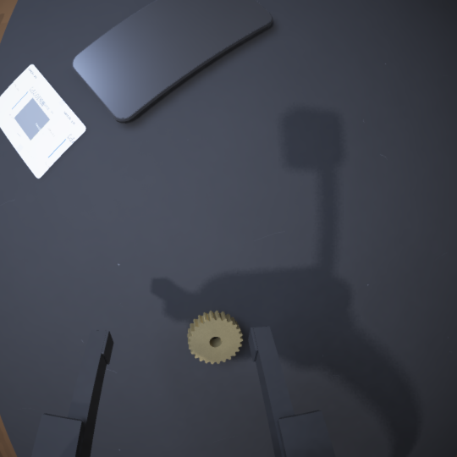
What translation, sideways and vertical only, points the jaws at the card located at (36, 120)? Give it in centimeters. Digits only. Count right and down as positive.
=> (-11.1, -10.4)
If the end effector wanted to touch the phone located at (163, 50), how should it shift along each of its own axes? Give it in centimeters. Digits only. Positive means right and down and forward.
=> (-1.0, -14.7, 12.1)
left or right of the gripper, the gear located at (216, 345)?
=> right
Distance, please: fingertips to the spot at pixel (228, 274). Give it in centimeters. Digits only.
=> 7.5
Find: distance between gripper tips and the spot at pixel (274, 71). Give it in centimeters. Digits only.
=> 19.8
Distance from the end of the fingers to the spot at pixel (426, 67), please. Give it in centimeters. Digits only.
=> 35.2
